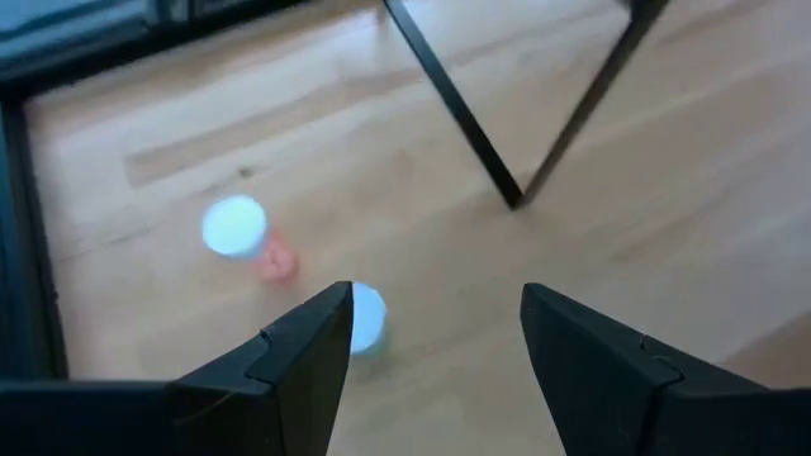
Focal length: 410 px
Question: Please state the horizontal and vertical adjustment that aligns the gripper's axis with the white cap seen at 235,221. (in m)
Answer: left: 0.081 and up: 0.002

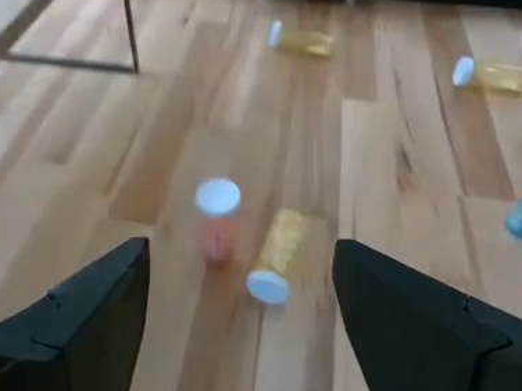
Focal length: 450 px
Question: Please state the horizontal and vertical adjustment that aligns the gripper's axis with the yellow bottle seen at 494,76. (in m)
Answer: right: 0.255 and up: 0.006

